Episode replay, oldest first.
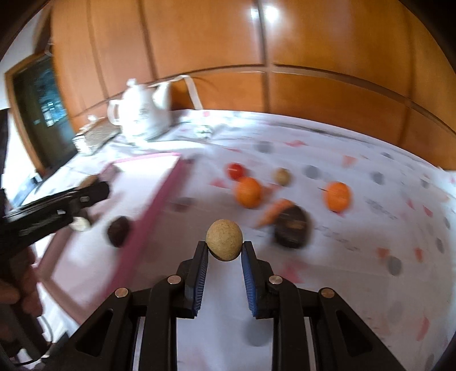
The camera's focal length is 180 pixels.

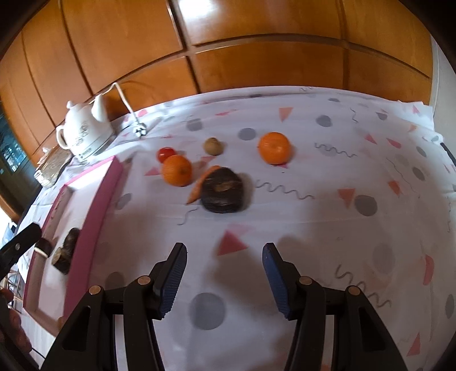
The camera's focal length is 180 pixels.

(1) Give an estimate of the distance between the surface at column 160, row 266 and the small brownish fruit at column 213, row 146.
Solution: 188 millimeters
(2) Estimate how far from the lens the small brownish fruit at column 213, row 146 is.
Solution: 236 millimeters
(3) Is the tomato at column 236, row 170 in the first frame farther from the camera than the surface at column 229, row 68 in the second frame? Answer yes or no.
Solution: No
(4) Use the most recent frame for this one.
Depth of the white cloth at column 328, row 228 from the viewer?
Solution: 142 millimeters
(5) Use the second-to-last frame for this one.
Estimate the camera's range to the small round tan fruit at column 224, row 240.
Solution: 111 millimeters
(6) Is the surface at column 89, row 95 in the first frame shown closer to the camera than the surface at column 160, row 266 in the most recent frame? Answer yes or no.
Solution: No
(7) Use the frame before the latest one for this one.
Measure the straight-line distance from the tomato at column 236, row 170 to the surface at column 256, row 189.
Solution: 61 millimeters
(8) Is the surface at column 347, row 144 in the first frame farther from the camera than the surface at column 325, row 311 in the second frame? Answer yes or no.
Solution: Yes
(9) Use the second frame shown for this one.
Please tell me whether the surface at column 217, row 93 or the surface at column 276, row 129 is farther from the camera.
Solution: The surface at column 217, row 93
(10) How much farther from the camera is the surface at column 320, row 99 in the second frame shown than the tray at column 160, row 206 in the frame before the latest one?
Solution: 62 millimeters
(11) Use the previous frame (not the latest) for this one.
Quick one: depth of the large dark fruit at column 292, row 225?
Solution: 176 millimeters
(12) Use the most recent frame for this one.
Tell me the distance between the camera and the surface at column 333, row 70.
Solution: 275 millimeters
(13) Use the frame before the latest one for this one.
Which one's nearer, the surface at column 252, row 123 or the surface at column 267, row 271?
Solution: The surface at column 267, row 271
